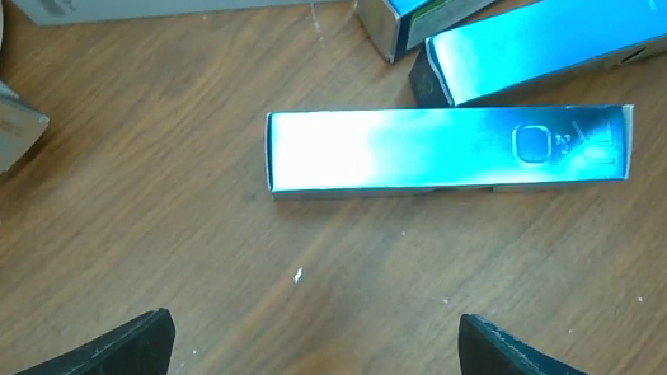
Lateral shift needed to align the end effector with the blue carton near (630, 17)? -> 16.7 centimetres to the right
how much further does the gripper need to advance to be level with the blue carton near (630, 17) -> 18.7 centimetres
